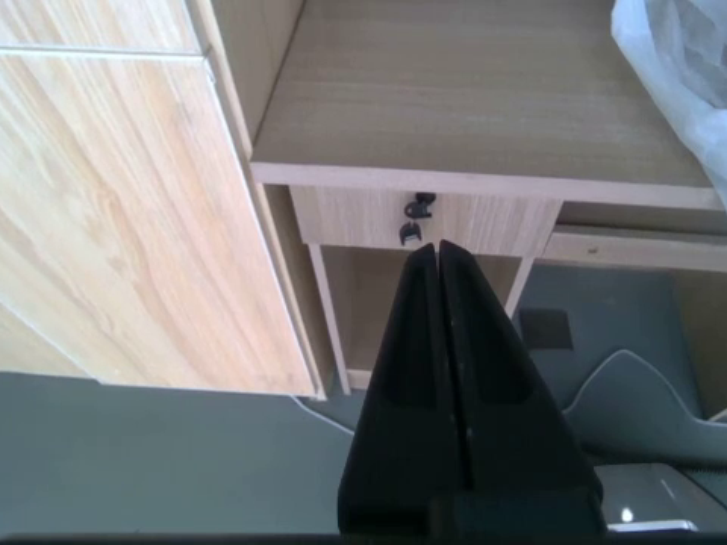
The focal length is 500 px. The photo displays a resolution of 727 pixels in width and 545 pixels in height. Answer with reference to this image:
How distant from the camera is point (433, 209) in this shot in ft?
1.643

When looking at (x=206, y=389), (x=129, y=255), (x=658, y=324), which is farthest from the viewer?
(x=658, y=324)

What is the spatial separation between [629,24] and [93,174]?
0.558 metres

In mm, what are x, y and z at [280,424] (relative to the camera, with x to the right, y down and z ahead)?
(-166, 307, 1000)

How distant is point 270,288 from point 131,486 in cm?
58.4

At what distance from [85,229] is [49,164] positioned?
97 millimetres

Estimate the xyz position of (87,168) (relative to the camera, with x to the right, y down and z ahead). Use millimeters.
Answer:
(-263, -99, 482)

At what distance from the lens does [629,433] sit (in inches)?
37.60

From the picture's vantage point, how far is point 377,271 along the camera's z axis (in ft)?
3.454

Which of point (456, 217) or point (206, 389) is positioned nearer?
point (456, 217)

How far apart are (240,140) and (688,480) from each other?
95.9 cm

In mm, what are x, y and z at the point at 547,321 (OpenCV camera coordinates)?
(417, 112, 1104)

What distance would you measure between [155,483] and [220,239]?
62.2 centimetres

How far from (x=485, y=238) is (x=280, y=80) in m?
0.274

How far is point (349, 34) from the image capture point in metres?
0.577

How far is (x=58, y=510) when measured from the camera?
920 mm

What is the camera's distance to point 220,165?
1.527ft

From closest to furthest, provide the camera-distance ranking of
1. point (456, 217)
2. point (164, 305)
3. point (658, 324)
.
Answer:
point (456, 217)
point (164, 305)
point (658, 324)

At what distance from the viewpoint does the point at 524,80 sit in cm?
52.0

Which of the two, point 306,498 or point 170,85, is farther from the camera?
point 306,498

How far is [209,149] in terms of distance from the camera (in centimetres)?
45.0

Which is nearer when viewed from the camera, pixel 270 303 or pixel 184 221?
pixel 184 221

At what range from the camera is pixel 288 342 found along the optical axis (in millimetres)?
763
